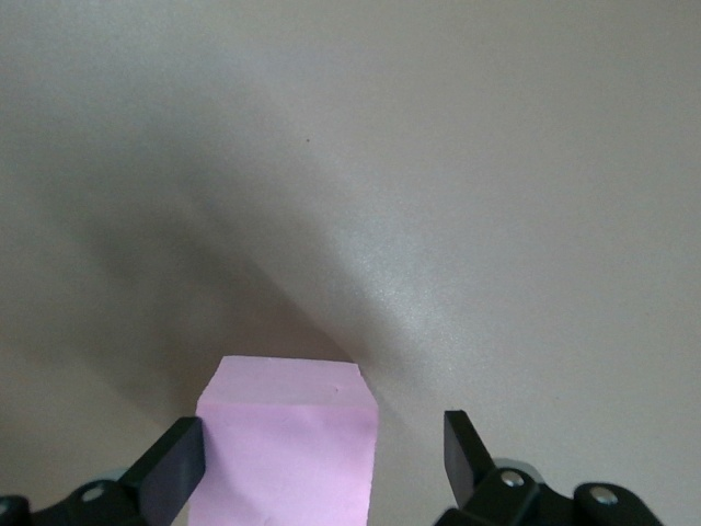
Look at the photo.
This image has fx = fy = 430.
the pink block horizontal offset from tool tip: left by 1.1 cm
